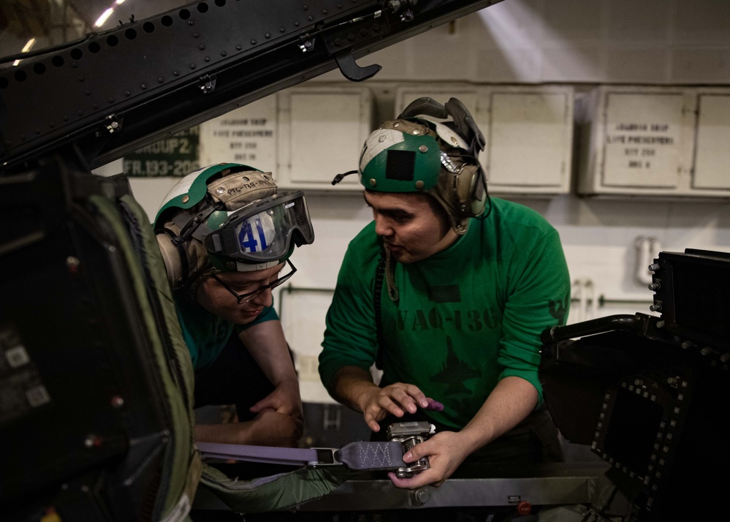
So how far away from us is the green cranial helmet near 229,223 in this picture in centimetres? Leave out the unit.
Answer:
109.7
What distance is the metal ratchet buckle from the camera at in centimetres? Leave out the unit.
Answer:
108.9
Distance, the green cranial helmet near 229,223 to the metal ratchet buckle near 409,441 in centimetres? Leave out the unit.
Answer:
43.5
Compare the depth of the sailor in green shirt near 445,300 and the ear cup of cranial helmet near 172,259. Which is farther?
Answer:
sailor in green shirt
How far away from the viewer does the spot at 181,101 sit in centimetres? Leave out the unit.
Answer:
120.7
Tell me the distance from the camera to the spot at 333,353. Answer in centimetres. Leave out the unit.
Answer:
145.3
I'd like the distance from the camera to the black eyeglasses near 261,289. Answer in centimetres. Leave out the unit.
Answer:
120.9
